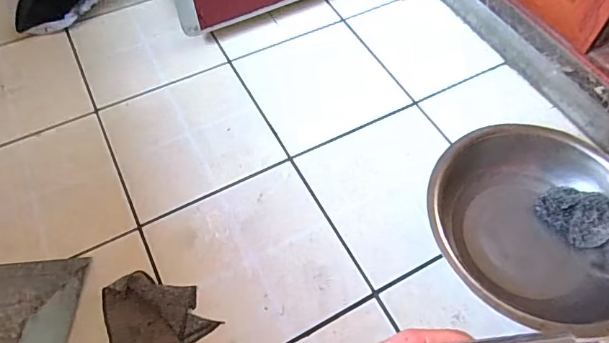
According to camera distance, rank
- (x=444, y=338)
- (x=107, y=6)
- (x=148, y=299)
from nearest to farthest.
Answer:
(x=444, y=338), (x=148, y=299), (x=107, y=6)

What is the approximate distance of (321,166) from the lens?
910 mm

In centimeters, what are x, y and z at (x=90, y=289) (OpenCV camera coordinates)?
(-34.4, 18.9, 77.6)

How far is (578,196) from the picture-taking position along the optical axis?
80.1 cm

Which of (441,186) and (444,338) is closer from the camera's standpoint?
(444,338)

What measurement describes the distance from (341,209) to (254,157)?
20.0 centimetres

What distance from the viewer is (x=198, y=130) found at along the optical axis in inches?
37.18

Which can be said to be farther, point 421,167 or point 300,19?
point 300,19

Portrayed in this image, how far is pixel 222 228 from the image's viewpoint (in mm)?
826

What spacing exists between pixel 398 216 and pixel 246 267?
0.277m

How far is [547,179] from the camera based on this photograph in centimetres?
84.3

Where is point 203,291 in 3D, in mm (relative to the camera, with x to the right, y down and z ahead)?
(-163, 193, 774)

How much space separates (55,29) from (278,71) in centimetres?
53.0

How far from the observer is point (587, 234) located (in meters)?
0.773

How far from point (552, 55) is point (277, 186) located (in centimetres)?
62.7

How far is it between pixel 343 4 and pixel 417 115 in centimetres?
35.5

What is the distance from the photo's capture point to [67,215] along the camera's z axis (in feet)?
2.827

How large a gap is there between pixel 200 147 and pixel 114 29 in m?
0.408

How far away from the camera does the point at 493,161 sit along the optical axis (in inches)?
32.39

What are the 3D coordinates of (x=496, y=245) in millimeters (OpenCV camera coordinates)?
(334, 128, 818)

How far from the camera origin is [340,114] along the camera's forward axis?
98.4cm

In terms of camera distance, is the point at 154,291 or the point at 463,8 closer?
the point at 154,291

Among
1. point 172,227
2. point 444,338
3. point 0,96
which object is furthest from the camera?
point 0,96
